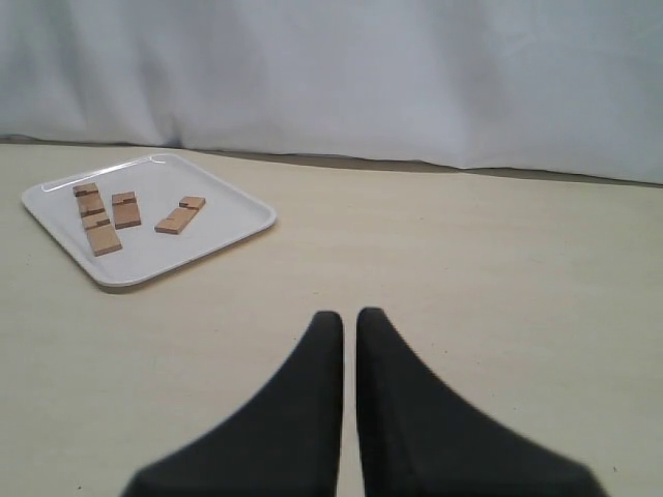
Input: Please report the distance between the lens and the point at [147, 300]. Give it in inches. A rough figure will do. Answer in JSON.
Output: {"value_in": 18}
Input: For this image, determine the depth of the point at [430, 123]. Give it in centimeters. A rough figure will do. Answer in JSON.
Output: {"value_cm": 66}
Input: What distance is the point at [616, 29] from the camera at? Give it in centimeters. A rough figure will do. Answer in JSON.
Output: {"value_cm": 58}
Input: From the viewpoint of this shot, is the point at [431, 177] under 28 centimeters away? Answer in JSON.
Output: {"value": false}
